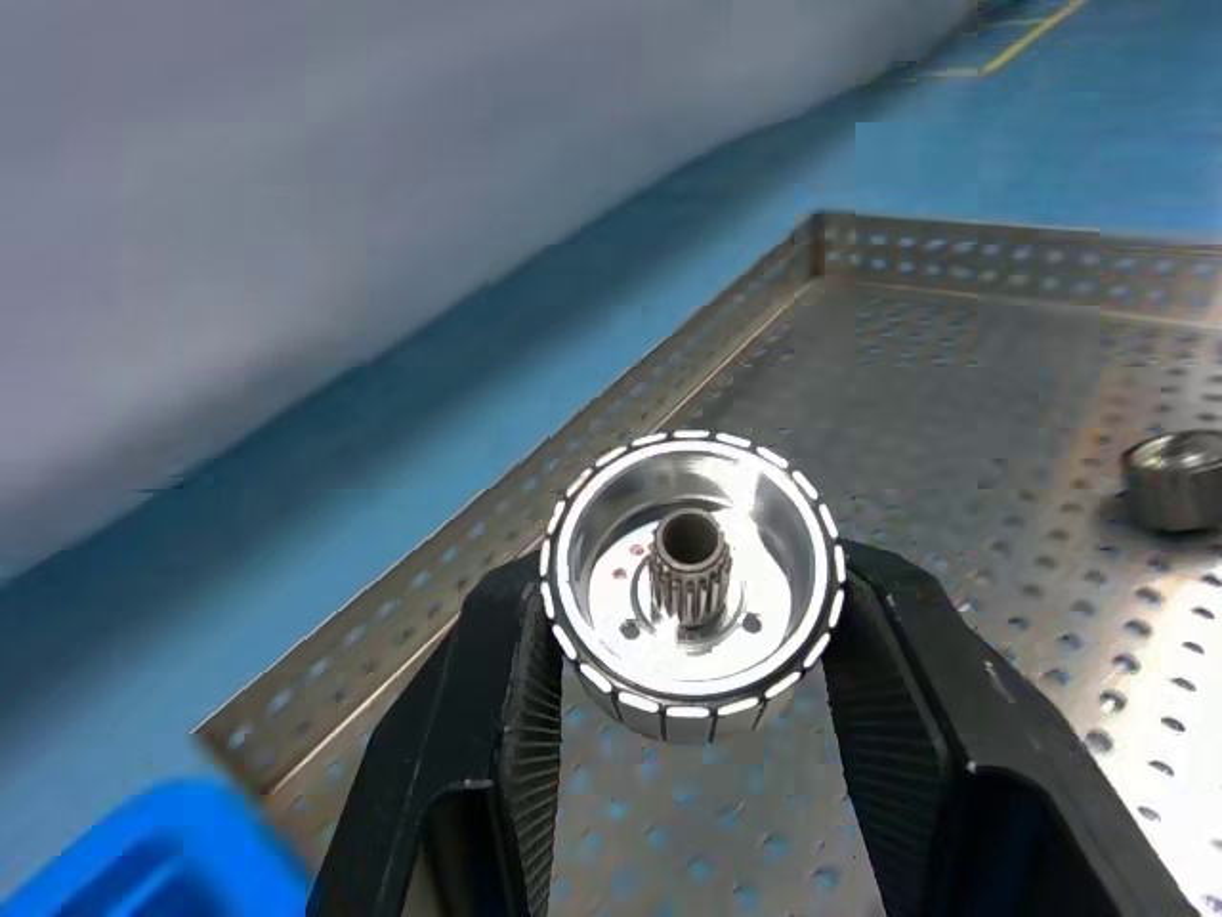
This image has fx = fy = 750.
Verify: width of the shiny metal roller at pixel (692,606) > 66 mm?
No

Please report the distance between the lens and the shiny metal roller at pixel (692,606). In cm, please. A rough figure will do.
8 cm

